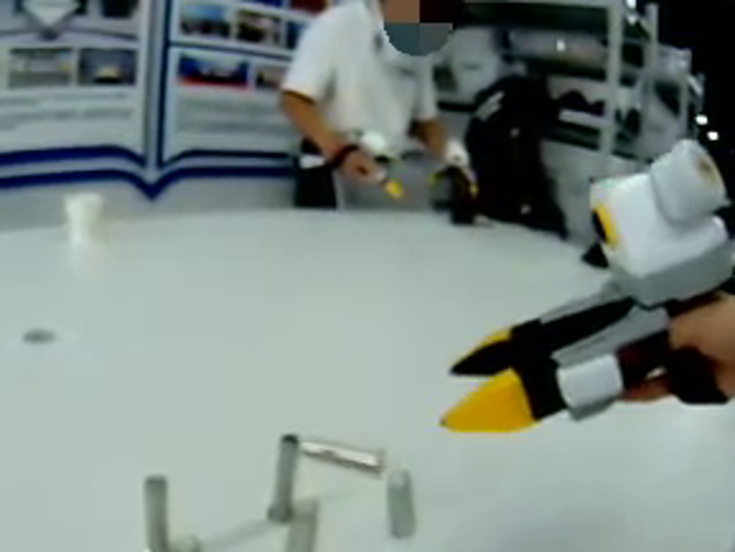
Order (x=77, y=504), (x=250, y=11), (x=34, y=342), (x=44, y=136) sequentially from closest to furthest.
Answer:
1. (x=77, y=504)
2. (x=34, y=342)
3. (x=44, y=136)
4. (x=250, y=11)

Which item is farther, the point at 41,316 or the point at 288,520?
the point at 41,316

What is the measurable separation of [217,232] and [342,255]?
10.44 inches

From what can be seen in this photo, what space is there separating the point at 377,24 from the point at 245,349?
1340 millimetres

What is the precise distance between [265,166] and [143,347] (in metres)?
2.32

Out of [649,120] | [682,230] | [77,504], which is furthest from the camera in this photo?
[649,120]

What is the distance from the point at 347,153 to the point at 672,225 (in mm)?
1322

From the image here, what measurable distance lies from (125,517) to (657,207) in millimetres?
346

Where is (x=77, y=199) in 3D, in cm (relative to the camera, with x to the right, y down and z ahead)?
(-50.4, -15.3, 85.8)

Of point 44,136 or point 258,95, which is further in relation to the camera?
point 258,95

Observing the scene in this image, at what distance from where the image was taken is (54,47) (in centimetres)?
178.8

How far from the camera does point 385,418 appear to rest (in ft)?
1.48

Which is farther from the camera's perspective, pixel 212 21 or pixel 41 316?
pixel 212 21

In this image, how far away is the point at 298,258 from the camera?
0.93m

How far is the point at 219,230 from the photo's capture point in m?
1.09

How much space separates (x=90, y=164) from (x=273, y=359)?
6.390ft

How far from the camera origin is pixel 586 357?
25.5cm

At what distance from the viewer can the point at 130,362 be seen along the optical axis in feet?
1.53

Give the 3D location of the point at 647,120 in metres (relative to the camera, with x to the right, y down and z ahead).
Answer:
(1.794, -1.015, 2.984)

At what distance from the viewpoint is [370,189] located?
65.88 inches

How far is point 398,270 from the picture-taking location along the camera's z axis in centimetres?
95.9

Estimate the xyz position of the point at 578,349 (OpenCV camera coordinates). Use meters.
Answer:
(0.111, 0.033, 0.265)

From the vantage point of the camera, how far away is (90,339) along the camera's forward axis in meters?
0.50
